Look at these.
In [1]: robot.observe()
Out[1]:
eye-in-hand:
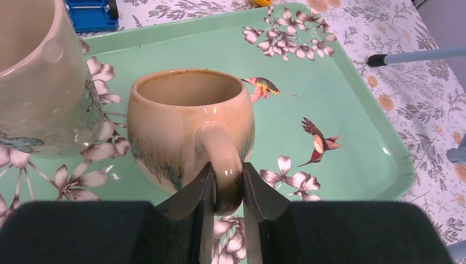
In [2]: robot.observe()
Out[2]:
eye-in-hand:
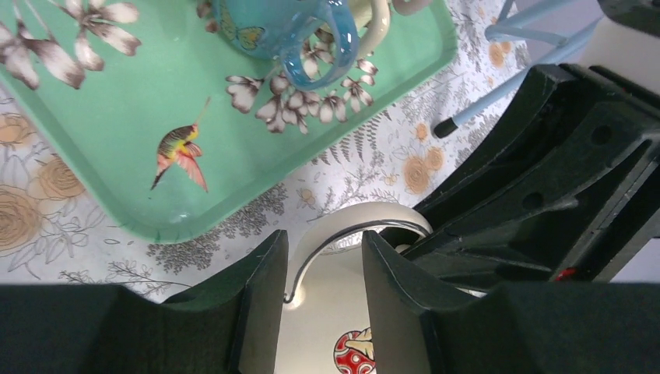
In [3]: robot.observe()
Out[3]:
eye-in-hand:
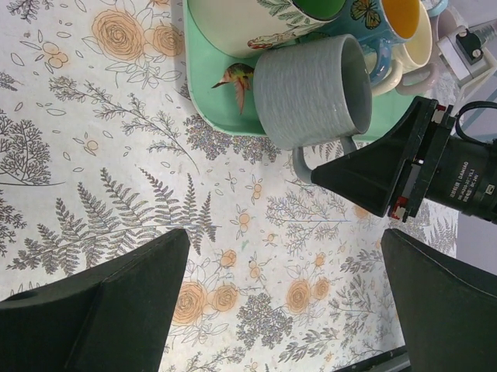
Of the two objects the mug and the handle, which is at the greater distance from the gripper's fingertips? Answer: the handle
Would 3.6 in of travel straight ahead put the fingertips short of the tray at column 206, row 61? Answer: yes
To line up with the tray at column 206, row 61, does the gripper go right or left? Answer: left
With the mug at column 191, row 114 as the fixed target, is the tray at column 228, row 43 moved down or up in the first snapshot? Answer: down
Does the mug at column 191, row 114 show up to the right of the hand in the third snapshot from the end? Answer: no
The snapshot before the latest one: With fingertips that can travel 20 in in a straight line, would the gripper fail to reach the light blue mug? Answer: no
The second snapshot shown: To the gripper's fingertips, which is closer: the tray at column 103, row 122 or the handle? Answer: the handle
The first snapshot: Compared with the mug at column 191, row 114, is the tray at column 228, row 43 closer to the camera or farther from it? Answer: farther
